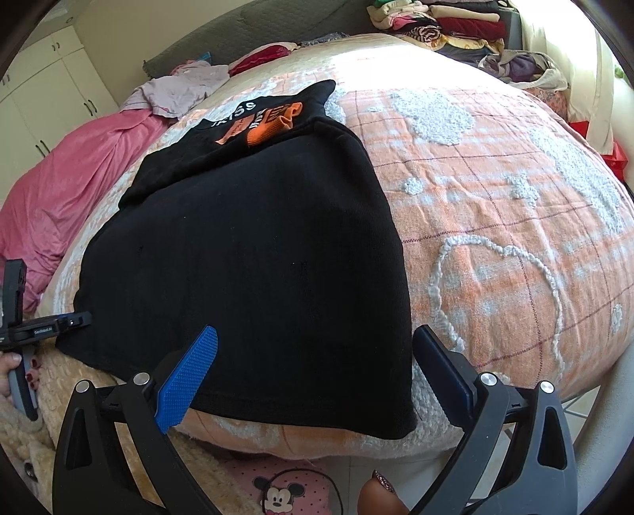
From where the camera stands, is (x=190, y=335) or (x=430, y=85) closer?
(x=190, y=335)

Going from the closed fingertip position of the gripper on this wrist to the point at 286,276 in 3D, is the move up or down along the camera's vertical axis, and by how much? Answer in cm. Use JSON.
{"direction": "up", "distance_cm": 2.7}

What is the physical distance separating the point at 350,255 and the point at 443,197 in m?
0.077

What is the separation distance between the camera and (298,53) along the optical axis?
3.295 ft

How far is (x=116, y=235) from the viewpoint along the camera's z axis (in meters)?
0.239

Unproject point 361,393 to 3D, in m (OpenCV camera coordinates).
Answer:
(0.022, 0.064, 0.102)

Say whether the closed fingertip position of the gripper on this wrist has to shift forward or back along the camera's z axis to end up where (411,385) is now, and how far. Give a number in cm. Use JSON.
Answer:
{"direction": "back", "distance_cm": 2.7}

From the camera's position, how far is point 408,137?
0.189 meters

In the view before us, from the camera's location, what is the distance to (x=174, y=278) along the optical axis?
17.5 cm

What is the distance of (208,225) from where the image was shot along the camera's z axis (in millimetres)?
191

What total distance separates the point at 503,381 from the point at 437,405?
3.8cm

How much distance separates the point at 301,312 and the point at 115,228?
12.00 inches

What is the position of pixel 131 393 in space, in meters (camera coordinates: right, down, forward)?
(-0.060, 0.043, 0.053)

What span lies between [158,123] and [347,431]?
1.097 metres

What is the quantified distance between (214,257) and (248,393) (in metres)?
0.100

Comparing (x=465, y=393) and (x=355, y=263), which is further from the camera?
(x=355, y=263)

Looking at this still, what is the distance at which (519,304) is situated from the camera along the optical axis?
95 millimetres

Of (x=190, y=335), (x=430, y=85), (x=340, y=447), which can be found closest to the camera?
(x=340, y=447)

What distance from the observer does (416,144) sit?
181 millimetres

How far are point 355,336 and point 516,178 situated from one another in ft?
0.559

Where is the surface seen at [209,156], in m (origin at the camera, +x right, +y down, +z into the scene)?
(-0.130, -0.127, 0.261)

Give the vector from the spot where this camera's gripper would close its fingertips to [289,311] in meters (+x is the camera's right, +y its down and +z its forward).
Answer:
(-0.015, -0.008, 0.004)

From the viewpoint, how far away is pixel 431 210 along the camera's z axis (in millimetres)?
138

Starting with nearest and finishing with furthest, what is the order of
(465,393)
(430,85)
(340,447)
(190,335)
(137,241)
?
(465,393) < (340,447) < (190,335) < (137,241) < (430,85)

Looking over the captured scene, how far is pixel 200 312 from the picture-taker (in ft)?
0.499

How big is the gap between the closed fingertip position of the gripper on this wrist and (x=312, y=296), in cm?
1.7

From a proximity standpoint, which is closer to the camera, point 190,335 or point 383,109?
point 190,335
